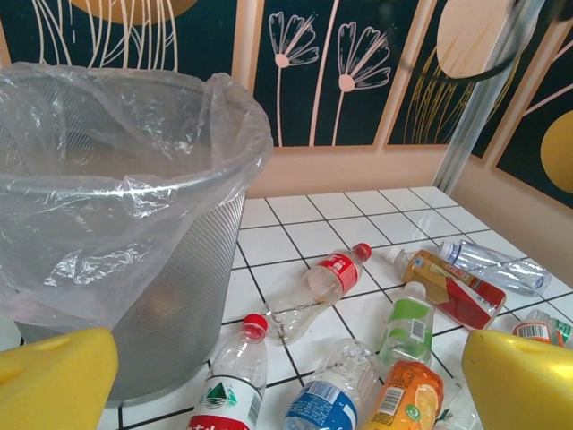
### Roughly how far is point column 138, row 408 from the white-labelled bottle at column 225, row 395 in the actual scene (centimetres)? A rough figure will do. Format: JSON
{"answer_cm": 11}

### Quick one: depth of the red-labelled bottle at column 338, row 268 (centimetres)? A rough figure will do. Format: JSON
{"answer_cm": 52}

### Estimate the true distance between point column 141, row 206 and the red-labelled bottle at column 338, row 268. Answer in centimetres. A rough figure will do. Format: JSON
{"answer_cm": 36}

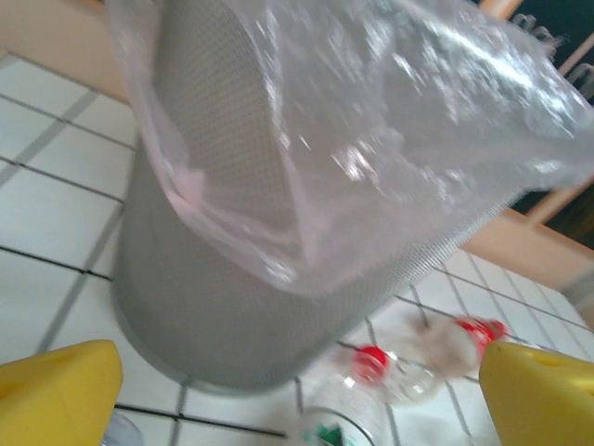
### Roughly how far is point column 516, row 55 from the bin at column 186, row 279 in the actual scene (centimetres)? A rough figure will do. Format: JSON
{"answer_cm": 20}

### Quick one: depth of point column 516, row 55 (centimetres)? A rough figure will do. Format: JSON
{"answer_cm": 11}

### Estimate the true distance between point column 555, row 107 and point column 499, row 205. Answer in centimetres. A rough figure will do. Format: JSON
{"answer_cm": 4}

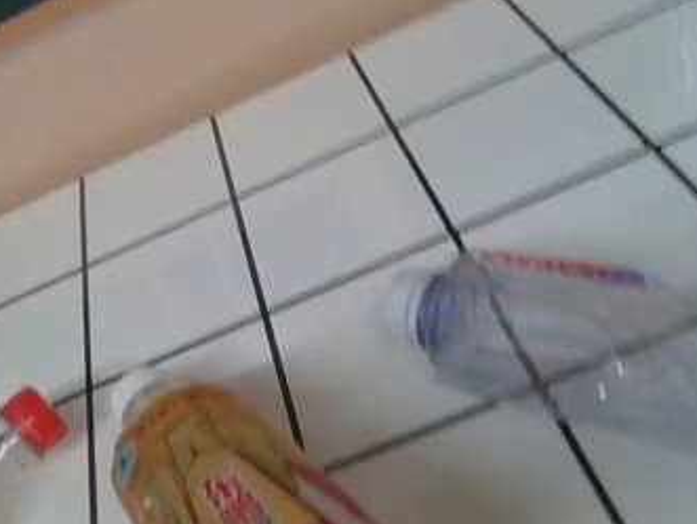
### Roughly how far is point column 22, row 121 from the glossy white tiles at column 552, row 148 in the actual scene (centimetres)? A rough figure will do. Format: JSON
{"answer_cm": 34}

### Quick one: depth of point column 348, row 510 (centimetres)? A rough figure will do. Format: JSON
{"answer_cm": 26}

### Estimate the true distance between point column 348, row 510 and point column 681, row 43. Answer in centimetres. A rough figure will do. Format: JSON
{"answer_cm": 32}

